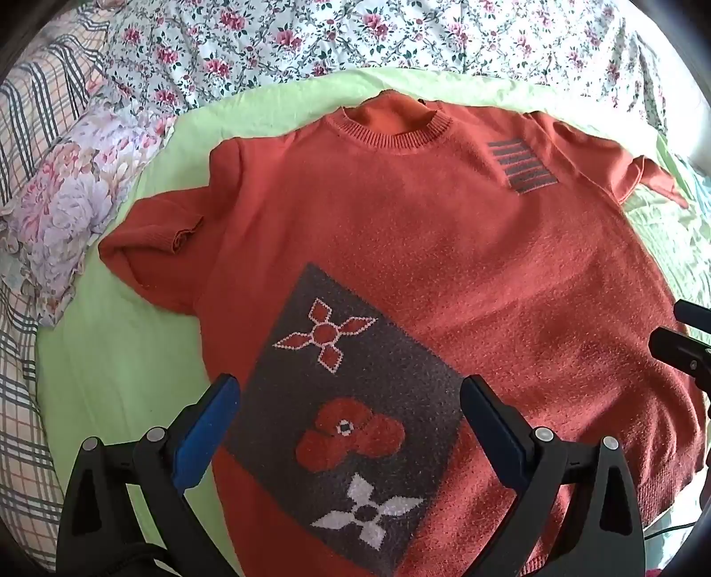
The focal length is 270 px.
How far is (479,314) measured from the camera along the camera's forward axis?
0.209 m

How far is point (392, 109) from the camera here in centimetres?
29.8

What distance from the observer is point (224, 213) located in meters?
0.278

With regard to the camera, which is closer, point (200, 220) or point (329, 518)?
point (329, 518)

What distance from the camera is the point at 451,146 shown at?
282 mm

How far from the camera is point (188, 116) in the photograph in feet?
1.292

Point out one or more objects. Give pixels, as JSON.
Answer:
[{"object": "pillow", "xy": [75, 199]}]

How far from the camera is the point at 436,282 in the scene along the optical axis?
8.80 inches

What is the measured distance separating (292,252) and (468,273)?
16.0 cm

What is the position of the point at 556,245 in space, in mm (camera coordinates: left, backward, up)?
(-214, -225, 56)

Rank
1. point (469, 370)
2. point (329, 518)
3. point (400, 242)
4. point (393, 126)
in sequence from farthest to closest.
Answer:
point (393, 126)
point (400, 242)
point (469, 370)
point (329, 518)

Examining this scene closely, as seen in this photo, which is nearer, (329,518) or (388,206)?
(329,518)

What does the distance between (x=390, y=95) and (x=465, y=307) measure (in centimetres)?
29.1

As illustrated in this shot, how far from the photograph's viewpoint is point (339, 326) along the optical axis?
0.705 ft

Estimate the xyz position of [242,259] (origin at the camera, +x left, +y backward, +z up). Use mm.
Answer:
(103, -248, 37)

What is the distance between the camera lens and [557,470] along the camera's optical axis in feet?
0.153

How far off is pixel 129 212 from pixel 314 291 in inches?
14.61

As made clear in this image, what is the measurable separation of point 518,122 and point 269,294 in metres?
0.405
